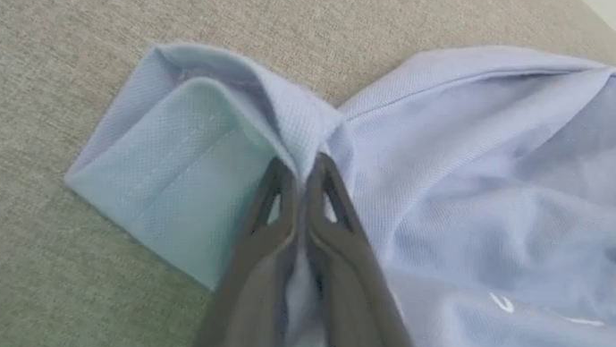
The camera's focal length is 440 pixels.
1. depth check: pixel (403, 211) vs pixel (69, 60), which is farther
pixel (403, 211)
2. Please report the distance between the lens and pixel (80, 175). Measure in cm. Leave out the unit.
11.7
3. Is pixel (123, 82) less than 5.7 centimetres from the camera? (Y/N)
N
